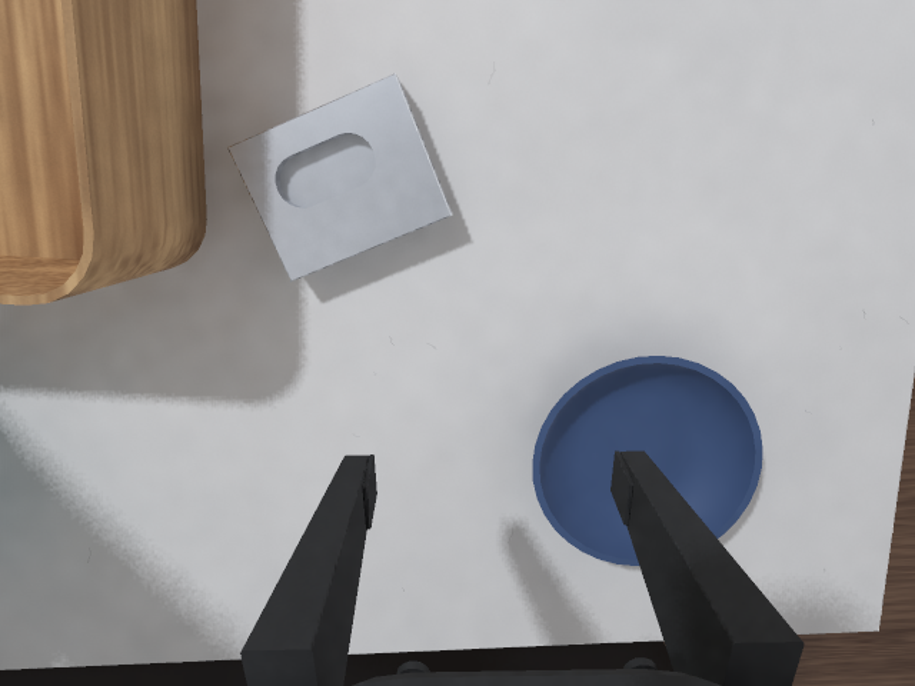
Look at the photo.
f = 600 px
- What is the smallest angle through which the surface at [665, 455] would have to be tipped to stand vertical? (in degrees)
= 90
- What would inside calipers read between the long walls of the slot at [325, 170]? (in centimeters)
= 1.9
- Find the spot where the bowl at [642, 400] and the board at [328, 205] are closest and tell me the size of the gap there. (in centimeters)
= 8.0
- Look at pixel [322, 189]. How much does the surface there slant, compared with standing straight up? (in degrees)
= 90
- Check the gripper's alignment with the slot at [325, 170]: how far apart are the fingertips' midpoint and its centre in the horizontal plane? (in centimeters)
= 9.9
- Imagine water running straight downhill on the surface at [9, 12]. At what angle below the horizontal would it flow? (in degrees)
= 0
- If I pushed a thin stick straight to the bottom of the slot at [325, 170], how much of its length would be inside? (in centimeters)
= 0.6
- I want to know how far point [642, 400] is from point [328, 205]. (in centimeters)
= 14.9
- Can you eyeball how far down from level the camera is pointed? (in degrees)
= 75
